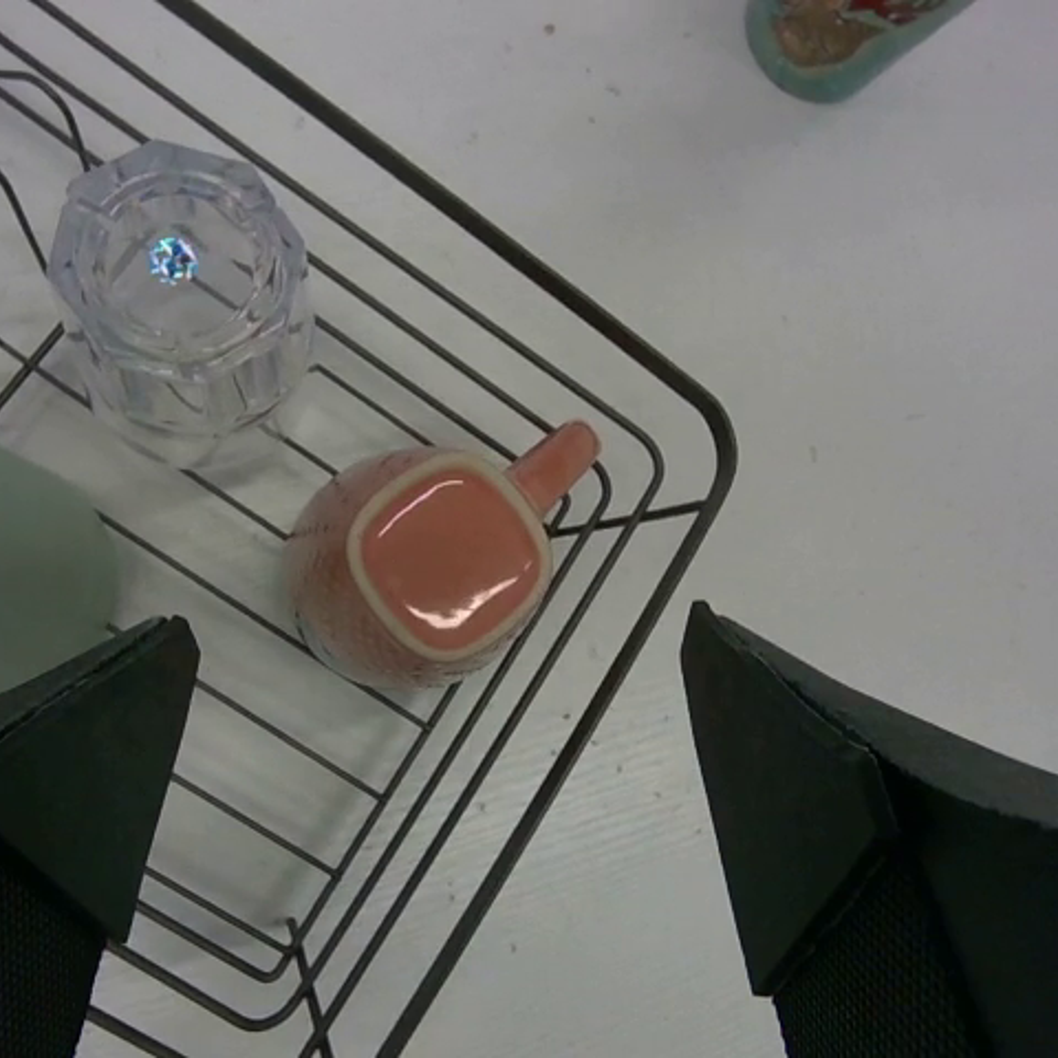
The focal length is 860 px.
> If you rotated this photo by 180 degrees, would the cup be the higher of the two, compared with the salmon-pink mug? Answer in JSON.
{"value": "no"}
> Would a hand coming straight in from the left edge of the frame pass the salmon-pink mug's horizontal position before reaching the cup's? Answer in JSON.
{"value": "no"}
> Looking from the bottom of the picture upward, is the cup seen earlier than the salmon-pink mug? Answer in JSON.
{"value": "no"}
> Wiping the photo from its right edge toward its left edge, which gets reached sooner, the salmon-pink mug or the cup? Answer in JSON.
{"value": "the salmon-pink mug"}
